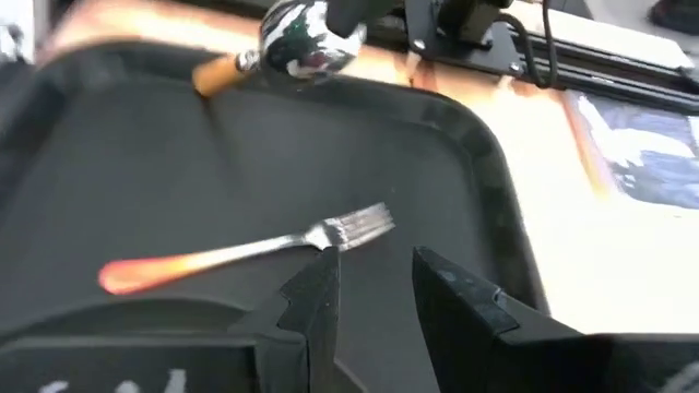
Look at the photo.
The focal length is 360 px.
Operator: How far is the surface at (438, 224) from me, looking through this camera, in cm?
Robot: 27.5
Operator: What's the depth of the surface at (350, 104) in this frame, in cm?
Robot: 31.8
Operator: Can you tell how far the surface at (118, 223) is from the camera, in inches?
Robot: 8.7
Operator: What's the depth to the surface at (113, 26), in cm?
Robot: 30.2
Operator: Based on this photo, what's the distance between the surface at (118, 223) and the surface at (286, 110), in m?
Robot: 0.153
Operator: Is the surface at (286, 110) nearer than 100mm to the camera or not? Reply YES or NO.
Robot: NO
